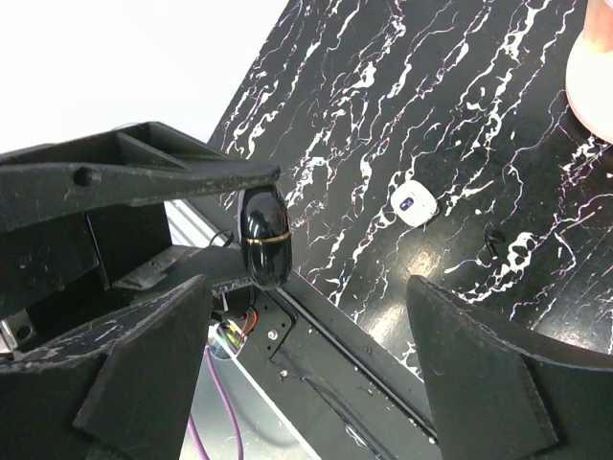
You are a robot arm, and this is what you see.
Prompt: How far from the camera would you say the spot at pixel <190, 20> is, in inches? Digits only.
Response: 23.8

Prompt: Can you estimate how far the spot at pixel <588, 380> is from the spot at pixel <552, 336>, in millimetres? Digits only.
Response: 392

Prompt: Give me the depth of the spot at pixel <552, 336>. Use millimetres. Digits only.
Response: 373

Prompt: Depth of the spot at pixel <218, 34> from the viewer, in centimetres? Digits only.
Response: 64.7

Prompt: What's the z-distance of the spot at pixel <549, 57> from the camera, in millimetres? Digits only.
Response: 421

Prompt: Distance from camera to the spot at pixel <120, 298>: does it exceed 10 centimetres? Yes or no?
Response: Yes

